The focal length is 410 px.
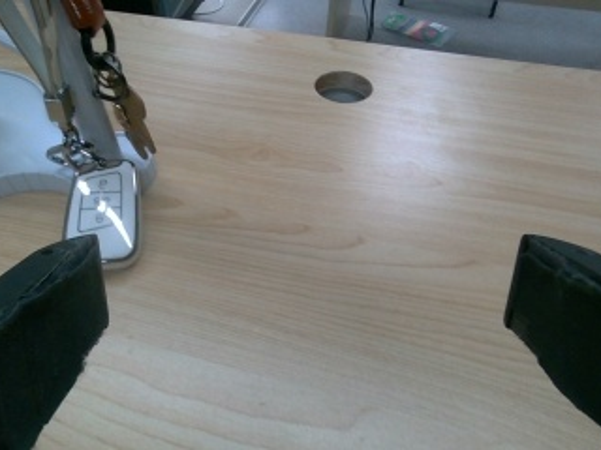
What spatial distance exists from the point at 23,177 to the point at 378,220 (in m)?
0.231

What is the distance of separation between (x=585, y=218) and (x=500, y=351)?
4.75 inches

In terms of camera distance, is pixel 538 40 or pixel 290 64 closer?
pixel 290 64

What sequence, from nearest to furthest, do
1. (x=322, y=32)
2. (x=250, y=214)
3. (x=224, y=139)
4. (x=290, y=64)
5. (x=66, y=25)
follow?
(x=66, y=25)
(x=250, y=214)
(x=224, y=139)
(x=290, y=64)
(x=322, y=32)

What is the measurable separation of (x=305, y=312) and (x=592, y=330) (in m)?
0.154

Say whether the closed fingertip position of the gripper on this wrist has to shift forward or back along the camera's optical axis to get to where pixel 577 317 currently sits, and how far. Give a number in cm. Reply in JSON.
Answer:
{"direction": "back", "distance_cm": 4.0}

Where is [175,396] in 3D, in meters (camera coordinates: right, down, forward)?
(-0.058, 0.079, 0.184)

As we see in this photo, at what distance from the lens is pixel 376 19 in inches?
71.68

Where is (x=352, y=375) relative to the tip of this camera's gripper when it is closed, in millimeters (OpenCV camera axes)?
(23, 65, 82)

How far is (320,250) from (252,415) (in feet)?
0.321

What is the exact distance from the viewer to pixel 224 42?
39.6 centimetres

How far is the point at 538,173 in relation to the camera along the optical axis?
294 millimetres

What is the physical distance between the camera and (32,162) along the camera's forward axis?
0.258 metres

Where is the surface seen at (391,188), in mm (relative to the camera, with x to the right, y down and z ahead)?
(60, -24, 277)

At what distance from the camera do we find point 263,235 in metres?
0.246

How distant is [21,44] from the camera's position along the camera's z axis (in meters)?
0.175

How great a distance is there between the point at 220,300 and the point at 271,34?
302 mm

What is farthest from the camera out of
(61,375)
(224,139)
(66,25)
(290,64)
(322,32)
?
(322,32)

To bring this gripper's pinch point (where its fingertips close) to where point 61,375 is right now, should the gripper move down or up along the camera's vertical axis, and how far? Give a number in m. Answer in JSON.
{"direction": "down", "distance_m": 0.020}

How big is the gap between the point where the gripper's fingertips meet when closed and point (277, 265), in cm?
12.2

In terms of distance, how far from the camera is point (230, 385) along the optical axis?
0.619ft

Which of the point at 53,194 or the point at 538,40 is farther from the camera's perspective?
the point at 538,40

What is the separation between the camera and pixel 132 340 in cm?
19.9

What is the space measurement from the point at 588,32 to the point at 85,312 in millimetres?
2299

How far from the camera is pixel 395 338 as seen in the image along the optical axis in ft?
0.684

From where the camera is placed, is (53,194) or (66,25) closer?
(66,25)

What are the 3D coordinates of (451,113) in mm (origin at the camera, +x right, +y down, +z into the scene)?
(120, -89, 335)
